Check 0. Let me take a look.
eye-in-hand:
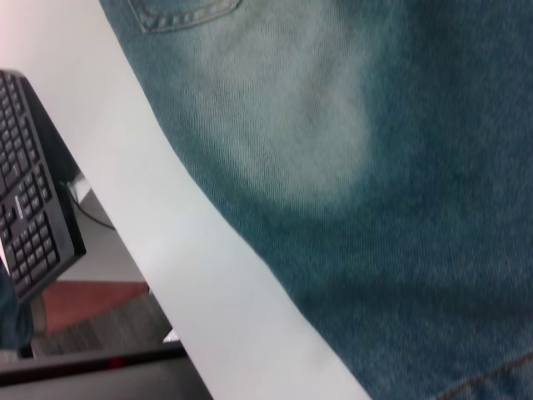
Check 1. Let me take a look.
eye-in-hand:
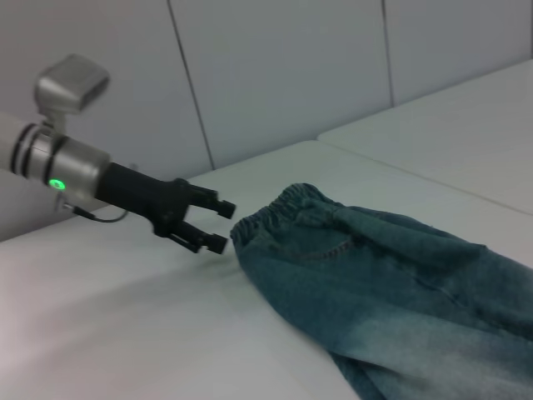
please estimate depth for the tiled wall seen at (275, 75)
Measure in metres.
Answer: approximately 0.855 m
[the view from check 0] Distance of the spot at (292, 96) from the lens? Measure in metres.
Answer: approximately 0.249 m
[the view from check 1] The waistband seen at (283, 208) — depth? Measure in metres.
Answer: approximately 0.596 m
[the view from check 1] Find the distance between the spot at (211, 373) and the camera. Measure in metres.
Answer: approximately 0.405 m
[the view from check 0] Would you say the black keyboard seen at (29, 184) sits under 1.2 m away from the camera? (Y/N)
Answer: Y
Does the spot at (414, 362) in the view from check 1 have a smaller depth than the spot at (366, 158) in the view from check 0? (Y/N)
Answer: N
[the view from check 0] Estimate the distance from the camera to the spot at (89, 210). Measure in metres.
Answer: approximately 0.691 m
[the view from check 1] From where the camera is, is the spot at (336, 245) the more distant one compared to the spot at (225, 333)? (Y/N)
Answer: Y
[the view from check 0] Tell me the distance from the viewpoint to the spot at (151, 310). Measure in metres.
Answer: approximately 1.554 m
